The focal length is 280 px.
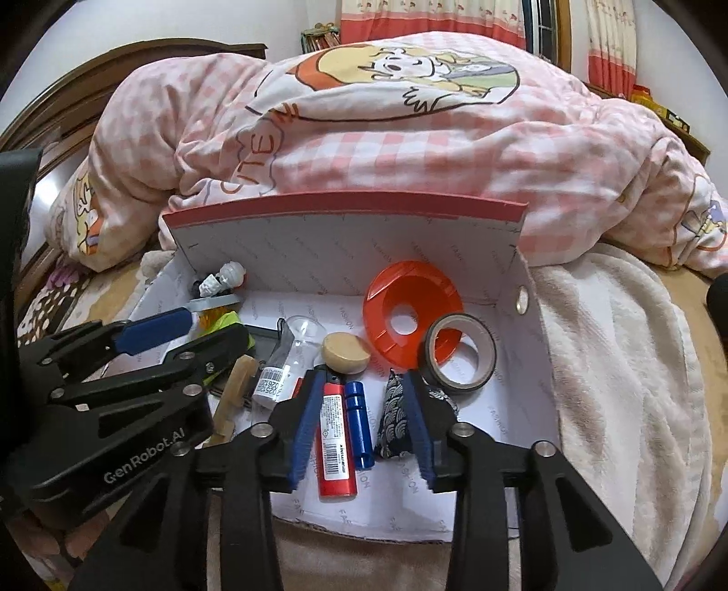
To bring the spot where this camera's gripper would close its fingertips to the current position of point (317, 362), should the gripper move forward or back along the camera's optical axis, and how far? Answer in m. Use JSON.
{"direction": "forward", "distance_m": 0.043}

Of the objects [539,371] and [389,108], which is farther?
[389,108]

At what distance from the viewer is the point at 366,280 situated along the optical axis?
208 millimetres

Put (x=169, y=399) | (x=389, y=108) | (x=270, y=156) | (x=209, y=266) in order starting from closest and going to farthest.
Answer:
1. (x=169, y=399)
2. (x=389, y=108)
3. (x=209, y=266)
4. (x=270, y=156)

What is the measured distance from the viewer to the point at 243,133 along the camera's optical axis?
228mm

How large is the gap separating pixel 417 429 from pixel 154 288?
226mm

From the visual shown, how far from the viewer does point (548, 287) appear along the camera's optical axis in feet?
0.632

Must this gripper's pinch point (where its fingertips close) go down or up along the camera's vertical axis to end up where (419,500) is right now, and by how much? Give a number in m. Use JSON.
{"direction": "down", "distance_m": 0.067}

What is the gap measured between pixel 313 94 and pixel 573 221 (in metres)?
0.255

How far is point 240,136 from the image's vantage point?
23.0 centimetres

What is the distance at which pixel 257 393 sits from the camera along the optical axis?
14.0 cm

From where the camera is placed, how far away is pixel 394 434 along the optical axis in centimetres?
12.6

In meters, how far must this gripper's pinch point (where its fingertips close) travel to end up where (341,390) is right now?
0.034

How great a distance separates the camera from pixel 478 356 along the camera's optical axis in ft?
0.570

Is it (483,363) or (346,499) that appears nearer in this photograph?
(346,499)

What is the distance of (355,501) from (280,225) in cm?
17.8

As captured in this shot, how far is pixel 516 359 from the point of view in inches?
5.93

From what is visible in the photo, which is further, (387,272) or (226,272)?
(226,272)

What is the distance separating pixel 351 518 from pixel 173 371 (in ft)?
0.376

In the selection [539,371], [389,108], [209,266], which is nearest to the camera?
[539,371]

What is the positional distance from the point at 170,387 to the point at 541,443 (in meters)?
0.129

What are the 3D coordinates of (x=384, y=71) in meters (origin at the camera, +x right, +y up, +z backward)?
(0.022, 0.253, -0.223)

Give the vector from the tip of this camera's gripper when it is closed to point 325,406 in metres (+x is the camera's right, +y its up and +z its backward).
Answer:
(-0.023, -0.021, -0.022)

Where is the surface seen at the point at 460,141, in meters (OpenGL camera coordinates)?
(0.075, 0.128, -0.182)

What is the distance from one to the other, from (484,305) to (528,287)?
0.191 ft

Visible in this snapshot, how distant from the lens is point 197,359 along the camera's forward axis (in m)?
0.100

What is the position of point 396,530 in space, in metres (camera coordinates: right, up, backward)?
(0.017, -0.118, -0.110)
